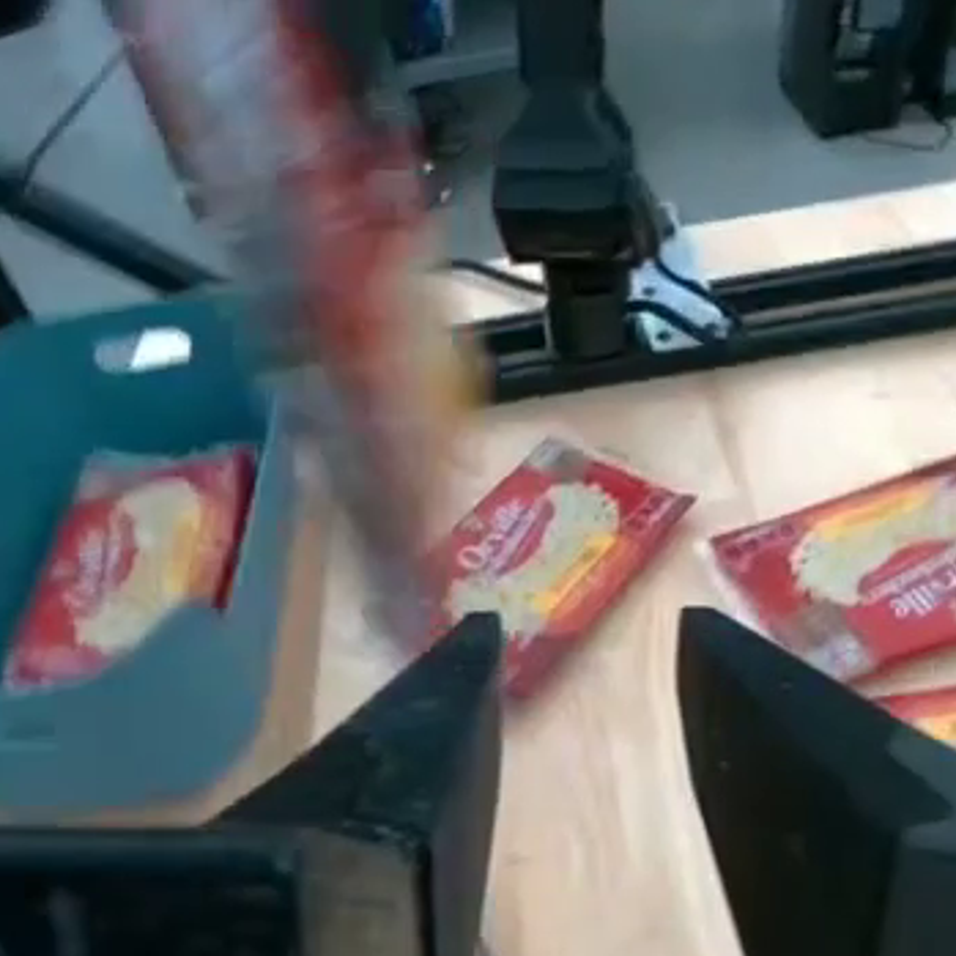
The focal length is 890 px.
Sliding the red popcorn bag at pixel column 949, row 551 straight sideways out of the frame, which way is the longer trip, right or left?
left
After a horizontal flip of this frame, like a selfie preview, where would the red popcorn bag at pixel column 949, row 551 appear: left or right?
left
